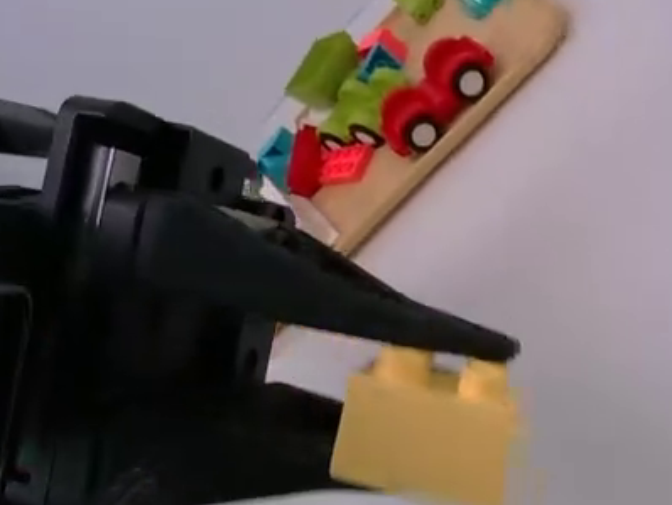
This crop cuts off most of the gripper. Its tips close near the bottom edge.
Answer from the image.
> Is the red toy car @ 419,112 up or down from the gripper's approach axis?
Down
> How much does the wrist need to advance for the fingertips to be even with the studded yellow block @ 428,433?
About 2.5 centimeters
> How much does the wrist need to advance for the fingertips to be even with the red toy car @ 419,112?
About 38.5 centimeters
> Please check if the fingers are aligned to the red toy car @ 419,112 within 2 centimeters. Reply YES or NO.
NO
